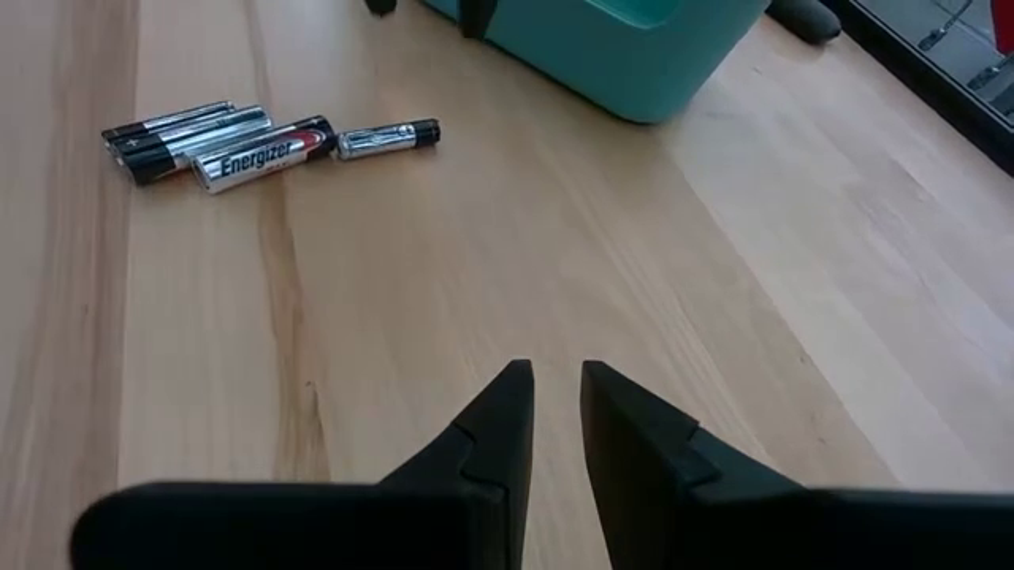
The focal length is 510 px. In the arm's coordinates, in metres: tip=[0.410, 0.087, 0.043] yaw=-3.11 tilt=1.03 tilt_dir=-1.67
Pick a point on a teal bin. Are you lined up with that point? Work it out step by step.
Teal bin: at (636, 53)
Going straight down, the gripper lands at: (509, 460)
Error right in the picture ≈ 0.053 m
Error up in the picture ≈ 0.180 m
Picture right, in the arm's axes = (cos(yaw), sin(yaw)) = (cos(-3.11), sin(-3.11)) = (-1.000, -0.032)
Picture up, in the arm's axes = (-sin(yaw), cos(yaw)) = (0.032, -1.000)
Move = error right × picture right + error up × picture up = 0.053 × (-1.000, -0.032) + 0.180 × (0.032, -1.000) = (-0.047, -0.182) m
Target = tip + move = (0.410, 0.087) + (-0.047, -0.182) = (0.363, -0.095) m
Length of the move = √((-0.047)² + (-0.182)²) = 0.188 m
Lined up (within 0.02 m)? 0.188 ≥ 0.02, so no
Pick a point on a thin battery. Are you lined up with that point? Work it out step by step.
Thin battery: at (175, 119)
Going straight down, the gripper lands at: (509, 460)
Error right in the picture ≈ -0.126 m
Error up in the picture ≈ 0.107 m
Picture right, in the arm's axes = (cos(yaw), sin(yaw)) = (cos(-3.11), sin(-3.11)) = (-1.000, -0.032)
Picture up, in the arm's axes = (-sin(yaw), cos(yaw)) = (0.032, -1.000)
Move = error right × picture right + error up × picture up = -0.126 × (-1.000, -0.032) + 0.107 × (0.032, -1.000) = (0.129, -0.103) m
Target = tip + move = (0.410, 0.087) + (0.129, -0.103) = (0.539, -0.016) m
Length of the move = √(0.129² + (-0.103)²) = 0.165 m
Lined up (within 0.02 m)? 0.165 ≥ 0.02, so no
